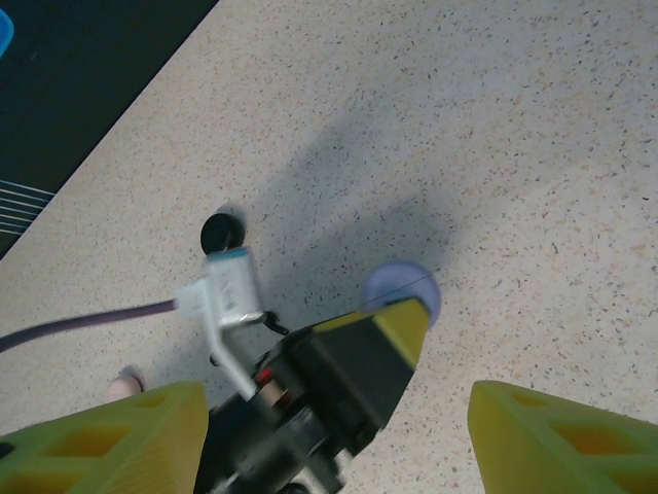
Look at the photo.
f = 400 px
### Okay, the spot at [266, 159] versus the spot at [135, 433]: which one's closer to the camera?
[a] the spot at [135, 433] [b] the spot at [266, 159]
[a]

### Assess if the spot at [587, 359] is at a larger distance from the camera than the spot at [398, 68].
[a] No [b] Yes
[a]

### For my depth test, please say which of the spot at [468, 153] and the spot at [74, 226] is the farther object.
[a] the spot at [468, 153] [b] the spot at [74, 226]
[b]

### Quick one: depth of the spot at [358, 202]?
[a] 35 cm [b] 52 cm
[a]

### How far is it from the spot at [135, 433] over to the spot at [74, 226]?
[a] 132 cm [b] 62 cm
[b]

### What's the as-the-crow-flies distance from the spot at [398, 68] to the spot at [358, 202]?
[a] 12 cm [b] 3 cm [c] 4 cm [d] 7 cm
[a]

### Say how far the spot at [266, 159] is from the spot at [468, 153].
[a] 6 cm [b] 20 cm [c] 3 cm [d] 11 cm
[b]

